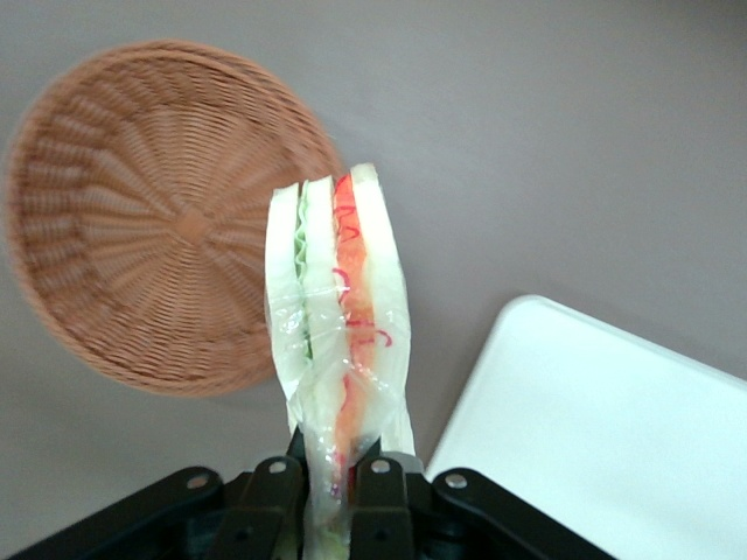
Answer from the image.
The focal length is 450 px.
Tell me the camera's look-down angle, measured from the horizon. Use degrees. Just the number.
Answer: 82
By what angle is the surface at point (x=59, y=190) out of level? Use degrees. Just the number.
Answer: 55
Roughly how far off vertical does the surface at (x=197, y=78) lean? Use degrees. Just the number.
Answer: 29
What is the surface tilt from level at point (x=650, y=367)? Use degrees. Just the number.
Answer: 0
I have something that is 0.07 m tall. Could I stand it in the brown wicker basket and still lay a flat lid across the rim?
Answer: no
